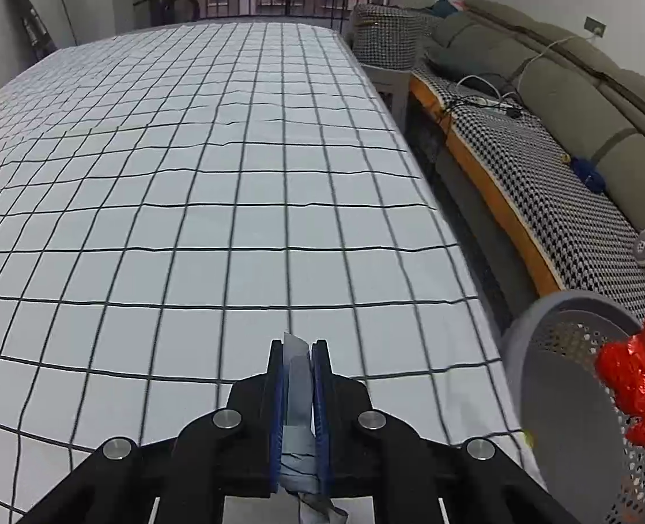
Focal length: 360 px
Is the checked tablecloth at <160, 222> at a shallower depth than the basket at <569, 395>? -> Yes
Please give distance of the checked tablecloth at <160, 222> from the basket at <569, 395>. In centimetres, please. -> Around 47.5 cm
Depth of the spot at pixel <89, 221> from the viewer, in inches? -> Around 9.4 in
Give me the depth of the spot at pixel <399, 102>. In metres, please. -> Around 1.443 m
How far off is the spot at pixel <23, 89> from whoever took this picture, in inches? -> Around 18.6 in
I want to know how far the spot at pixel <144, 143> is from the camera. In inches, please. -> Around 12.5 in
